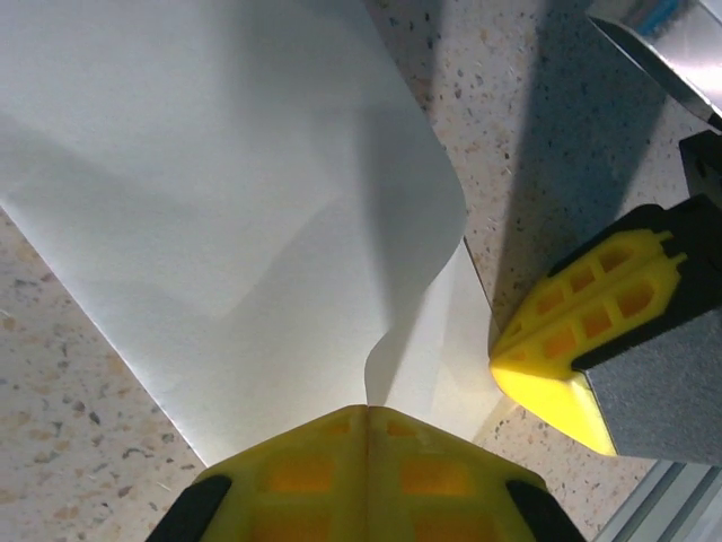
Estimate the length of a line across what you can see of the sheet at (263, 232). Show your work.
Actual size ≈ 11.2 cm
Edge pixels: (20, 232), (463, 232)
Size in the image = 463 - 20 = 443 px
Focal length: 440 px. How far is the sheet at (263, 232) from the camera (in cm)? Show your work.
Distance from the camera = focal length × actual size / size in the image = 440 × 11.2 / 443 = 11.1 cm
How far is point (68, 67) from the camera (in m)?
0.086
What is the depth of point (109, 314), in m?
0.093
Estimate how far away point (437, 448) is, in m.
0.072
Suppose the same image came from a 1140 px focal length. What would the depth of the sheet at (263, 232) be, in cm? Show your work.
Distance from the camera = focal length × actual size / size in the image = 1140 × 11.2 / 443 = 28.8 cm
